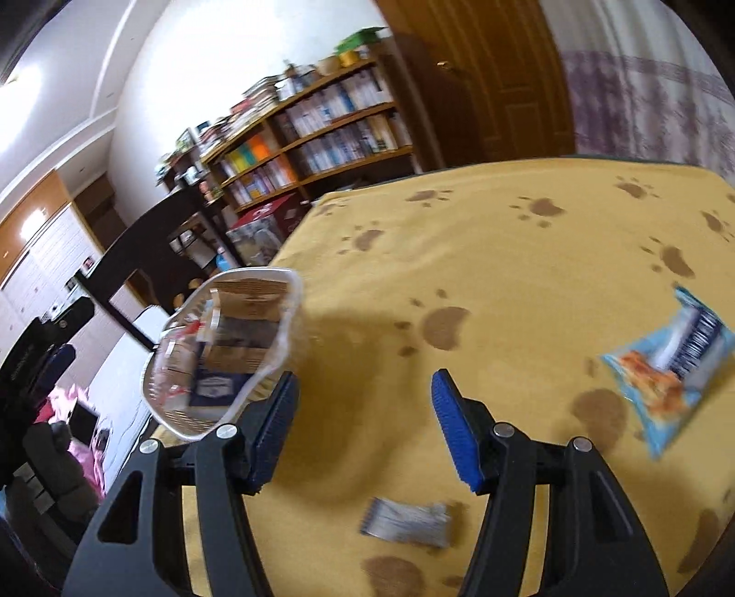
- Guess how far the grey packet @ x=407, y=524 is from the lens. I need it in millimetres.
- 116 millimetres.
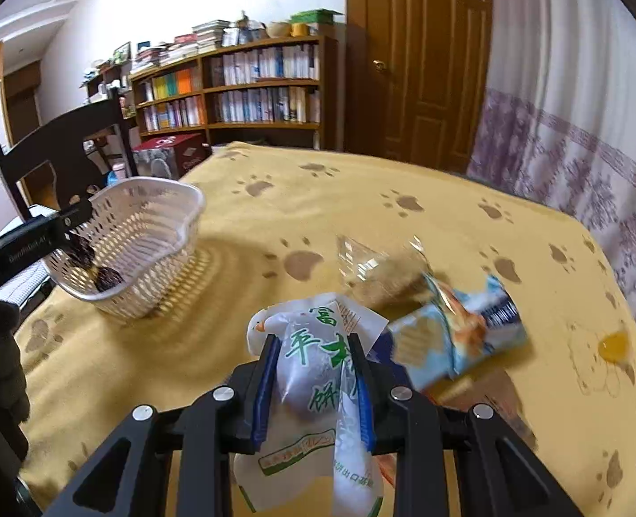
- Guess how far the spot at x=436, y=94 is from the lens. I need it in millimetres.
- 1222 millimetres.
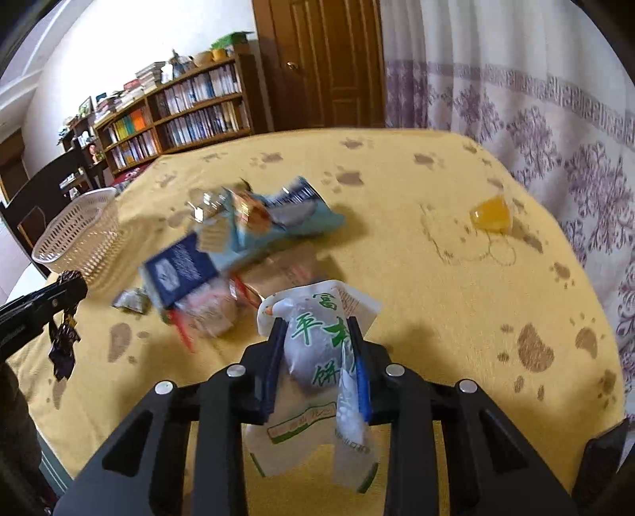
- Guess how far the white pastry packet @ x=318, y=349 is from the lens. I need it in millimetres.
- 95 millimetres.
